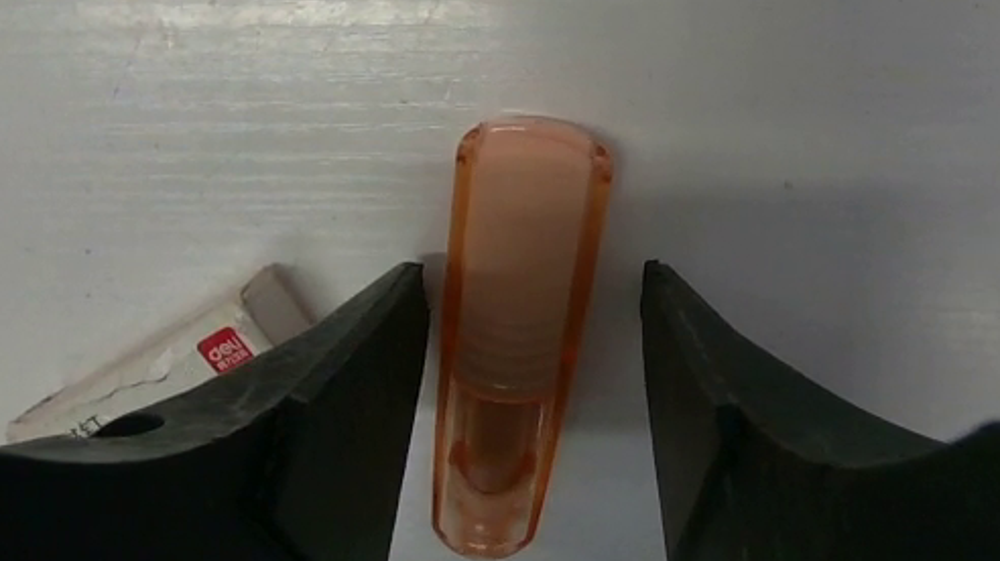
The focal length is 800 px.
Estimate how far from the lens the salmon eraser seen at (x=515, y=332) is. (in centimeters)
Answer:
14.0
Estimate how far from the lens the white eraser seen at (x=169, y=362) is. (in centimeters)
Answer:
13.9
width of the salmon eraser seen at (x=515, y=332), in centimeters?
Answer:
2.5
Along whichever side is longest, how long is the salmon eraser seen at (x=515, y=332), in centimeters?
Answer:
8.4
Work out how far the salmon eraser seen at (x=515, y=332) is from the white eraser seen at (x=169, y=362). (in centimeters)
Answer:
6.1
